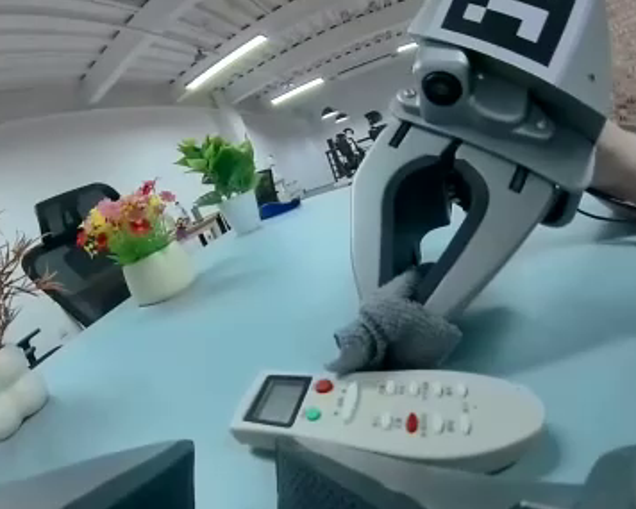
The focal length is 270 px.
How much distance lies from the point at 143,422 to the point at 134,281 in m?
0.32

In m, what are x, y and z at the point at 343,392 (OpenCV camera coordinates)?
(0.014, 0.060, 0.113)

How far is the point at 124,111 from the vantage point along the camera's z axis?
3291mm

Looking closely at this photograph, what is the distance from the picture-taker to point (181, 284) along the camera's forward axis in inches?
16.68

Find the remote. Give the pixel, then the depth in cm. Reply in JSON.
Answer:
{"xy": [395, 415], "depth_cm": 9.5}

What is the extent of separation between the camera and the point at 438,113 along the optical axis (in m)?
0.14

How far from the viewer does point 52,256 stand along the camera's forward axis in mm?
631

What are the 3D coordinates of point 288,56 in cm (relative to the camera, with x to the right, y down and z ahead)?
(-35.4, -402.7, 507.3)

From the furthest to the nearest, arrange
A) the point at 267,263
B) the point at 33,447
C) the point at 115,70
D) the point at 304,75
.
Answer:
the point at 304,75
the point at 115,70
the point at 267,263
the point at 33,447

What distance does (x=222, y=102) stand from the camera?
547.8 centimetres

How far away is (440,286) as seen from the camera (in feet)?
0.43

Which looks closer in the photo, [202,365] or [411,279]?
[411,279]

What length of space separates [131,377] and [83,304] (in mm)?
758

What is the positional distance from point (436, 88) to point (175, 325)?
33.9 centimetres

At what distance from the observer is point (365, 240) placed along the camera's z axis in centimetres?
15.4

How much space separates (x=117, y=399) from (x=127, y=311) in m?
0.30

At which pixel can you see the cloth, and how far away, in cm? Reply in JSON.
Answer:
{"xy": [399, 331], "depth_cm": 12.1}

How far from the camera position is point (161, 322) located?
1.060 ft

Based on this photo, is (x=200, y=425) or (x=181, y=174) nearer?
(x=200, y=425)
